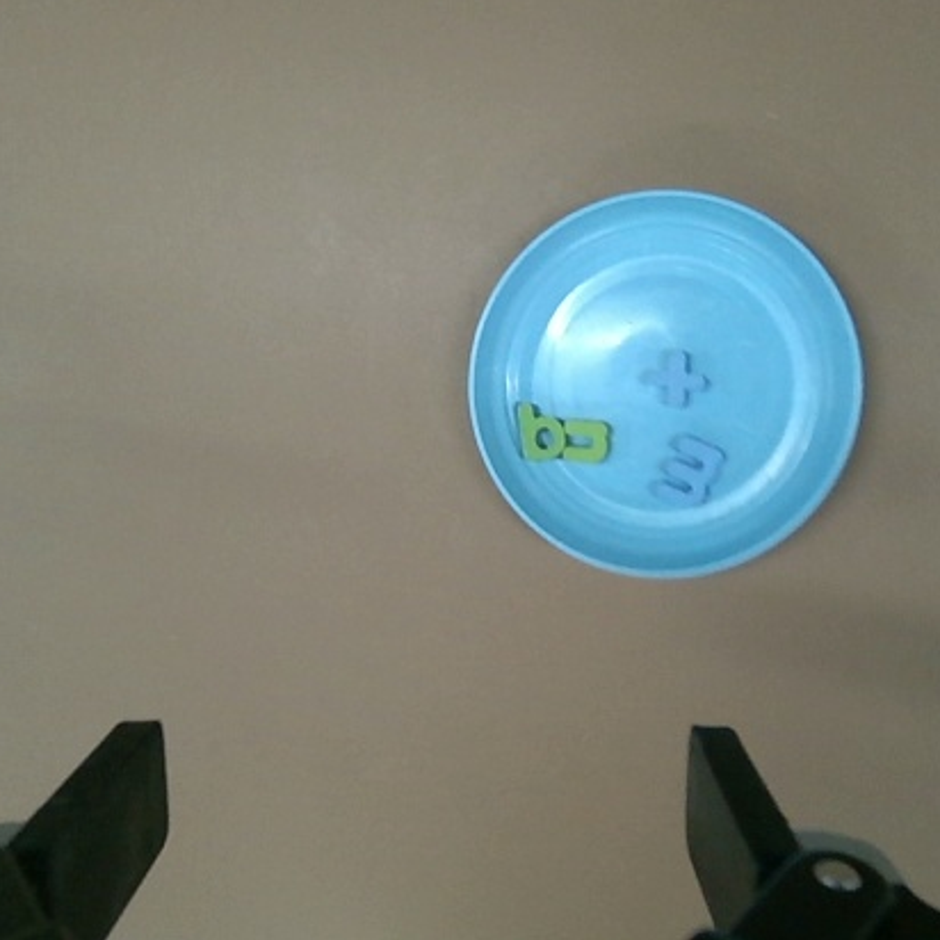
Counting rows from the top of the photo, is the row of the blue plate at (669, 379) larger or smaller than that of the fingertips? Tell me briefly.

The row number is smaller for the blue plate at (669, 379).

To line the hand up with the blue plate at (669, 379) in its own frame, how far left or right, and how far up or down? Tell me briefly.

Go 10.9 centimeters to the right and 6.8 centimeters up.

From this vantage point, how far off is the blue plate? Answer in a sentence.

Seen from the camera, the blue plate lies at a depth of 46.9 centimeters.

